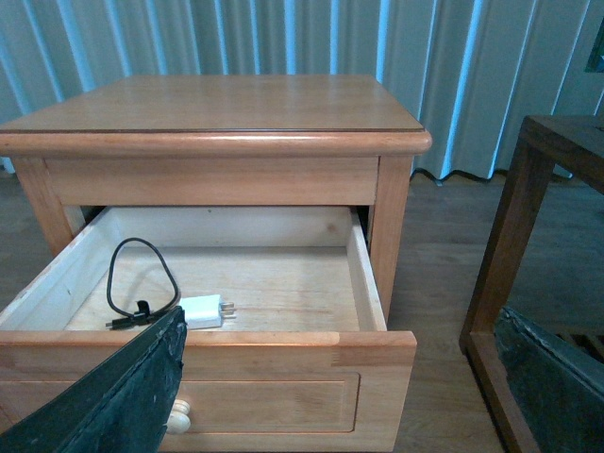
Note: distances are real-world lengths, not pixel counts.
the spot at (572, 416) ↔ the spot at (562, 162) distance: 504 mm.
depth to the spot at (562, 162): 476 mm.
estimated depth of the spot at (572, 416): 75 mm.
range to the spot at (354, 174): 430 mm.
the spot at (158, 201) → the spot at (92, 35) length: 1115 mm.
